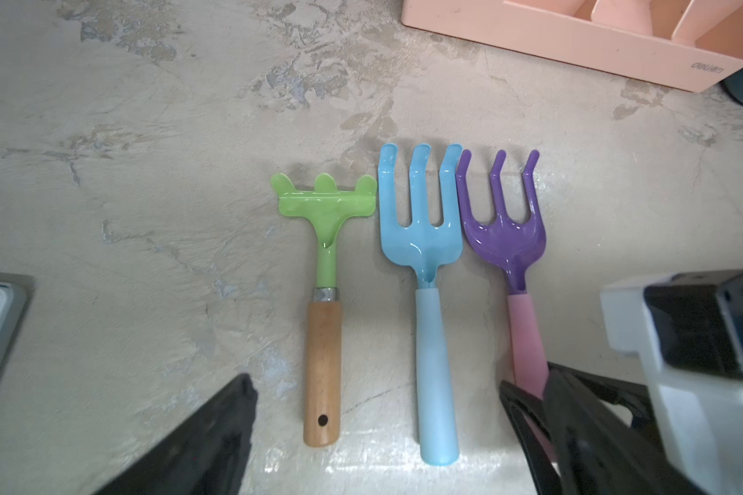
fingertip-to-wooden handle located at <325, 311> lateral offset (meters; use signs: + is right): -0.052
the wooden handle located at <325, 311> depth (from camera) (meters): 0.194
the pink handle located at <529, 353> left or right of hand: right
end effector advance needed to reach the pink handle located at <529, 353> (meters): 0.085
